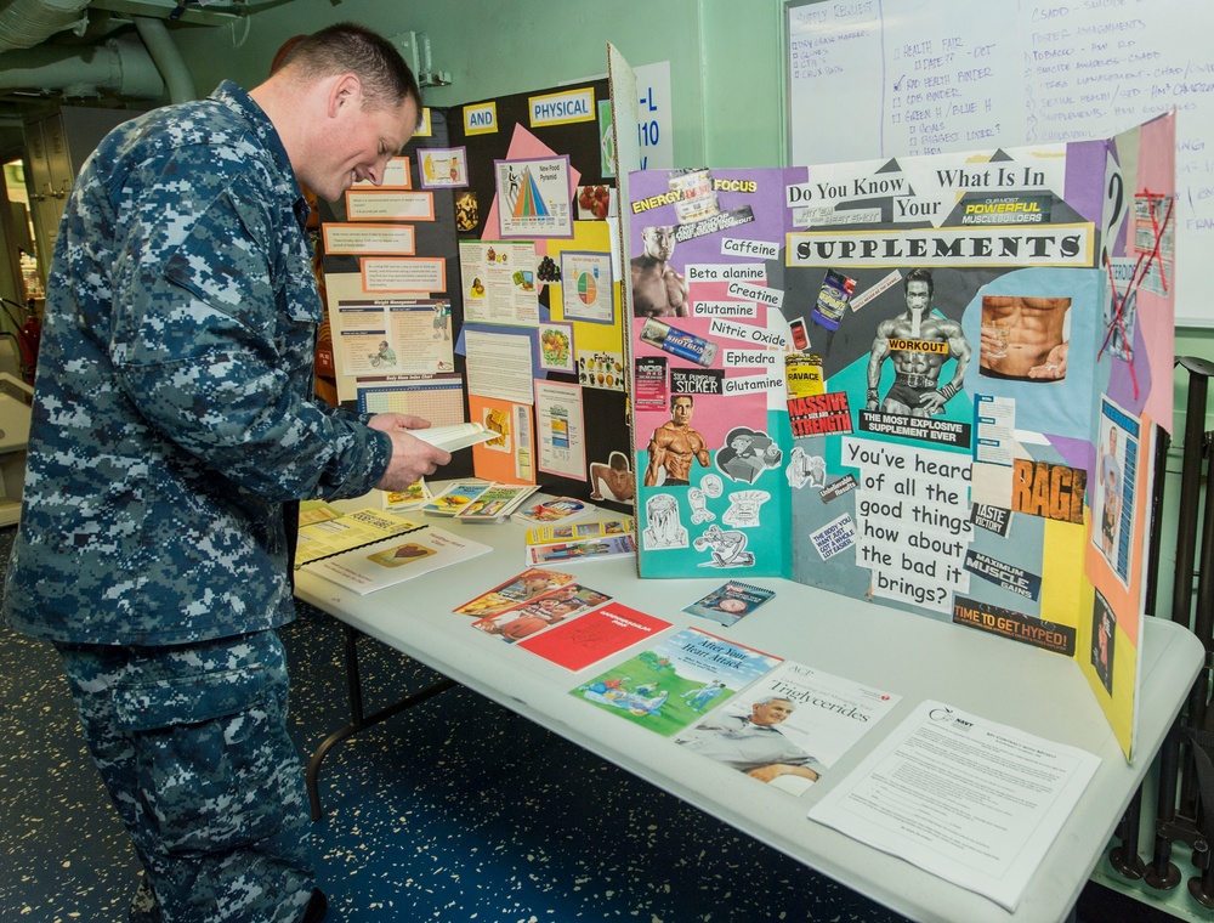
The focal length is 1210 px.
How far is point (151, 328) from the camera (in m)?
1.193
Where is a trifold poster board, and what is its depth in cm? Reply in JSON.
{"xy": [914, 383], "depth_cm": 142.1}
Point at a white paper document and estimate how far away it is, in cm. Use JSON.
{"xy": [962, 798], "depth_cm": 113.0}
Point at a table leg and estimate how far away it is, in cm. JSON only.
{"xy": [359, 715], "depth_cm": 193.1}
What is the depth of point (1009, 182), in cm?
132.8
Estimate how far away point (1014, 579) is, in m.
1.377
